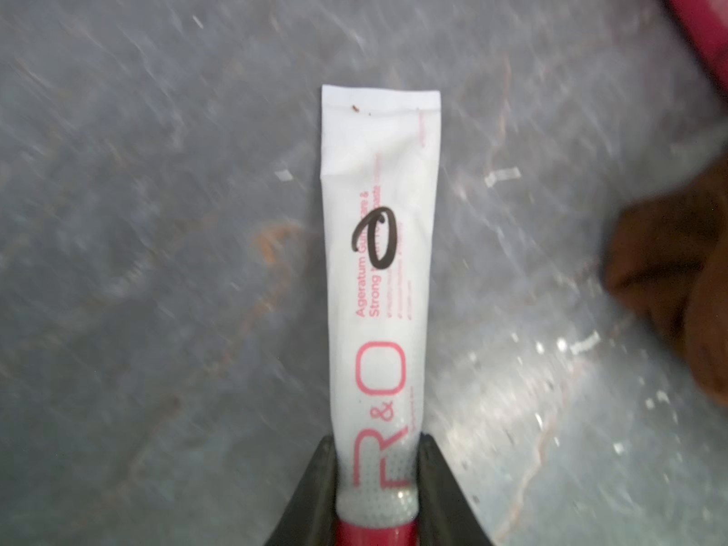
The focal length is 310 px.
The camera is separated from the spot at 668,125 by 13 cm.
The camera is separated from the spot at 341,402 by 9 cm.
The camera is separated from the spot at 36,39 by 13 cm.
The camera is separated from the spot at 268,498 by 12 cm.
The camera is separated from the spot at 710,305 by 10 cm.
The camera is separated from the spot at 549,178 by 13 cm.
